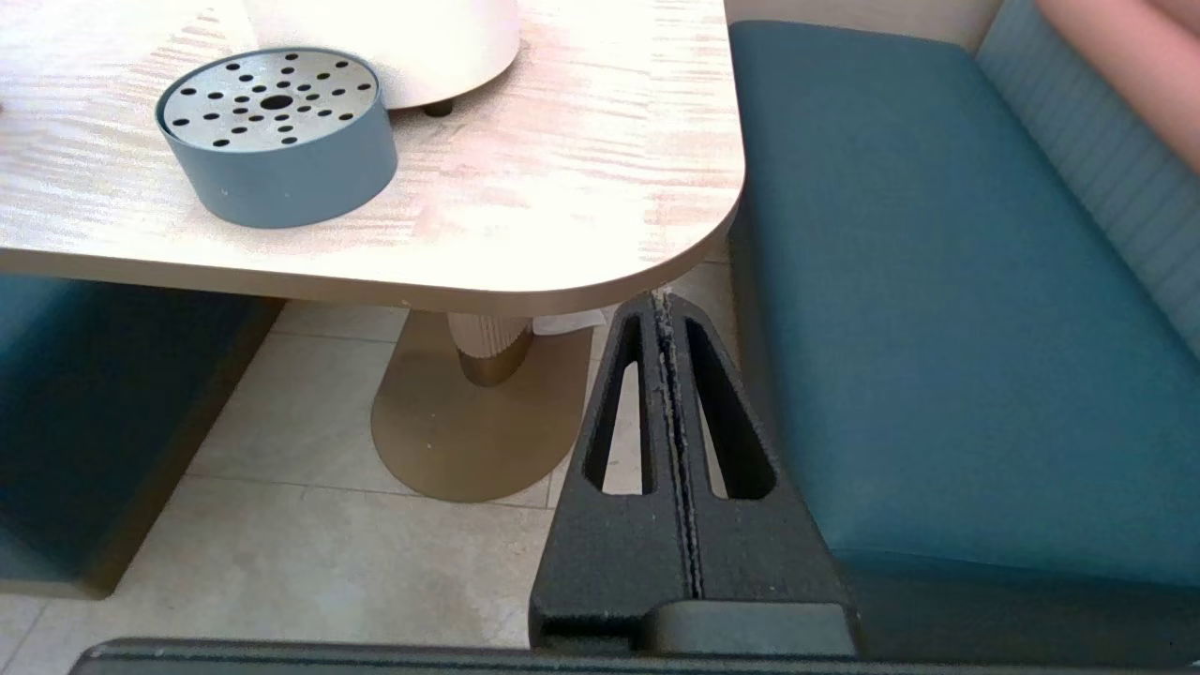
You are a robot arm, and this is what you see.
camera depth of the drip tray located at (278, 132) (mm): 322
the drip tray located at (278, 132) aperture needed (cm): 11
